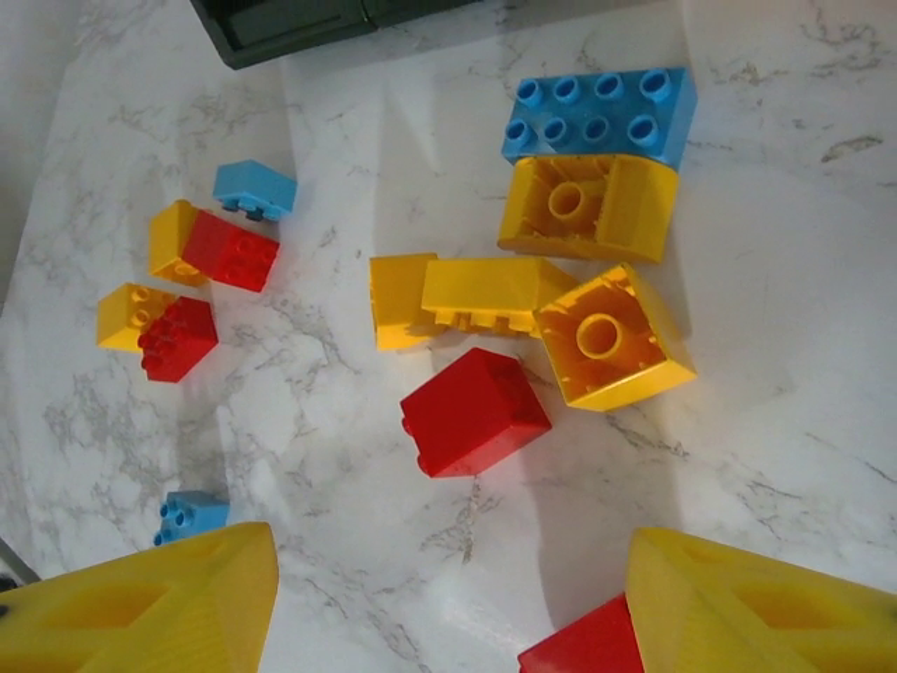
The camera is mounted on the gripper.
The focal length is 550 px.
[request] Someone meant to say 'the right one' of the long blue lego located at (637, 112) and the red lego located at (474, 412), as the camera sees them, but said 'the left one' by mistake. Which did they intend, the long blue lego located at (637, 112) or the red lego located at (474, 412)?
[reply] The long blue lego.
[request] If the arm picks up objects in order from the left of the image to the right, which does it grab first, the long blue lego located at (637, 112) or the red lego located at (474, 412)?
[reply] The red lego.
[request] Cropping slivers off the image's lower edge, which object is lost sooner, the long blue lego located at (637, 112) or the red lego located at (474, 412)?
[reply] The red lego.
